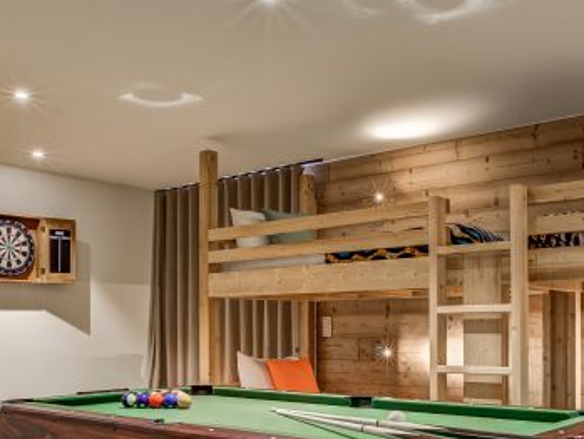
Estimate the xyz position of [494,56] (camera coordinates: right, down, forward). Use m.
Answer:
(1.01, -0.79, 3.80)

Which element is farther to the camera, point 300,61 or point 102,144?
point 102,144

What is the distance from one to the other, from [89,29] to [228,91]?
99cm

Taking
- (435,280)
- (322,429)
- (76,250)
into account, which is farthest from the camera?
(76,250)

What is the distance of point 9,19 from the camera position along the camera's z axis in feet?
11.4

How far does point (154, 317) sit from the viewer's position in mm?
7096

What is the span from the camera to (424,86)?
4.27m

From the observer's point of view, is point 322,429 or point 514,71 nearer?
point 322,429

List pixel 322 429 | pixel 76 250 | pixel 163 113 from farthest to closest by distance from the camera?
pixel 76 250 > pixel 163 113 > pixel 322 429

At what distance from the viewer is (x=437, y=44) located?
145 inches

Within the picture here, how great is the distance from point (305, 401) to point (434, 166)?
2.91 m

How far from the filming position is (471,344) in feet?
12.6

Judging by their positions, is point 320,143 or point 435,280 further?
point 320,143

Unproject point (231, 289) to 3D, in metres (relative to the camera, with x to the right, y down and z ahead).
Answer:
(-0.39, 0.48, 4.90)

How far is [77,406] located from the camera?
2.97m

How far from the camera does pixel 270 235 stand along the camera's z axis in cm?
511

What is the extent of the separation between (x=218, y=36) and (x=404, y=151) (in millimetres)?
2433

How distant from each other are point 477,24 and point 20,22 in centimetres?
203

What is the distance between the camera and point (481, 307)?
3.72m

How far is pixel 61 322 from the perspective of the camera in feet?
21.1

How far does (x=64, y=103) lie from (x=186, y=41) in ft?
4.25

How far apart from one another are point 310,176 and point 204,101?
1.79 meters

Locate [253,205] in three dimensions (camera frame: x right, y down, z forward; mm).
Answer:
(-323, -91, 6486)
